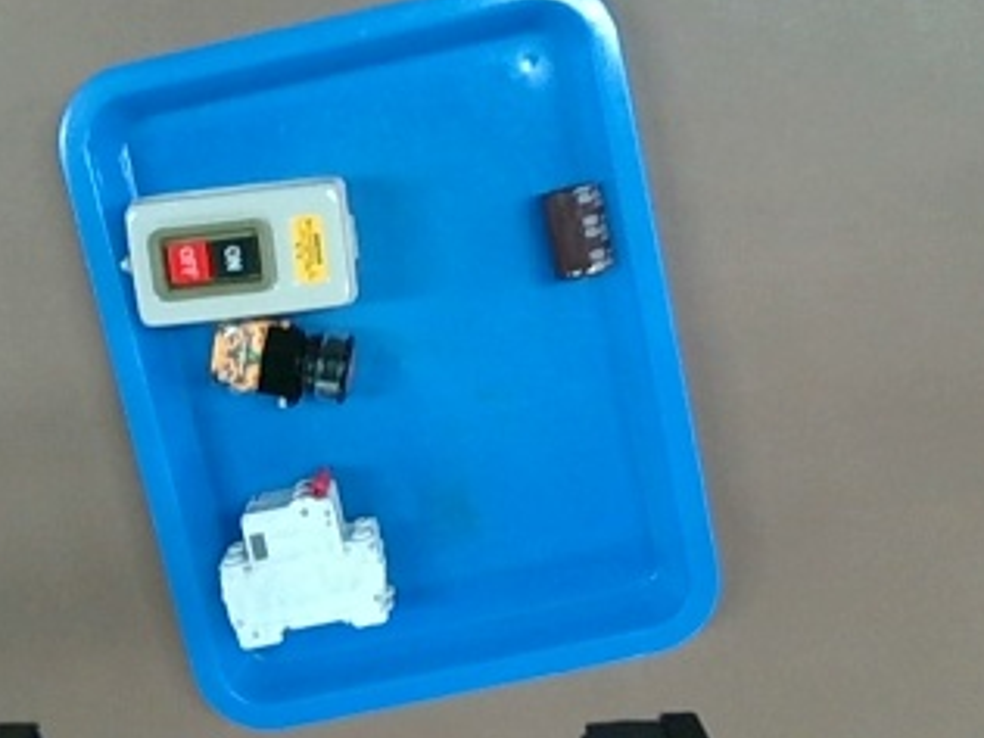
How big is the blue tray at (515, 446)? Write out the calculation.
Real size ≈ 32.7 cm
Opposite edges: (323, 23), (470, 686)
Size in the image = sqrt((470 - 323)^2 + (686 - 23)^2) = 679 px
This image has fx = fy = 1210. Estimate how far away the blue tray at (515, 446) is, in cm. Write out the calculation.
Distance from the camera = focal length * real size / size in the image = 1210 * 32.7 / 679 = 58.3 cm
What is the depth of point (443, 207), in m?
0.589
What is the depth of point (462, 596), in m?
0.620
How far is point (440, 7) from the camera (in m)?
0.552
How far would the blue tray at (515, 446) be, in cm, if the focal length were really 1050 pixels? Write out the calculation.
Distance from the camera = focal length * real size / size in the image = 1050 * 32.7 / 679 = 50.6 cm
